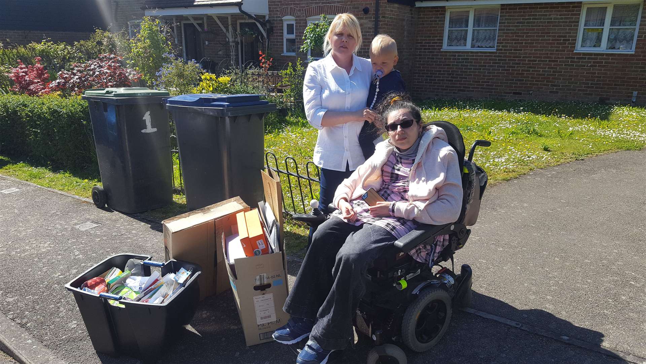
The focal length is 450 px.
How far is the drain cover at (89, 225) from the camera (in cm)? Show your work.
Edges: (74, 226), (101, 223)
Physical size ≈ 28.8 cm
Size in the image = √((101 − 74)² + (226 − 223)²) = 27 px
Distance = focal length × physical size / size in the image = 450 × 28.8 / 27 = 480.0 cm
